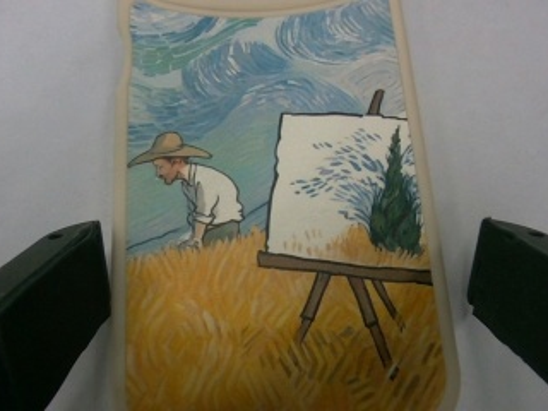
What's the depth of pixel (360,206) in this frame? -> From where the picture was taken, pixel (360,206) is about 3.5 in away.
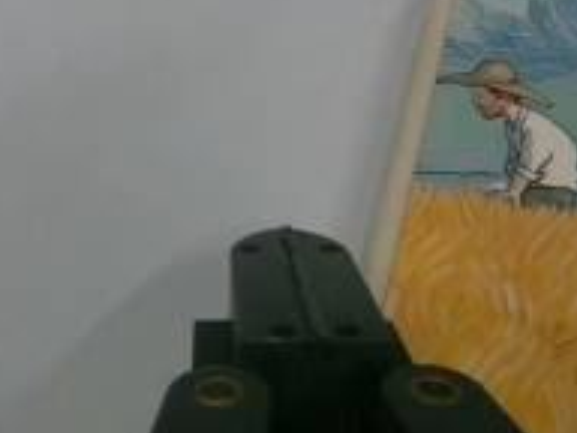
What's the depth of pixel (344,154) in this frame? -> From where the picture was taken, pixel (344,154) is about 5.2 in away.
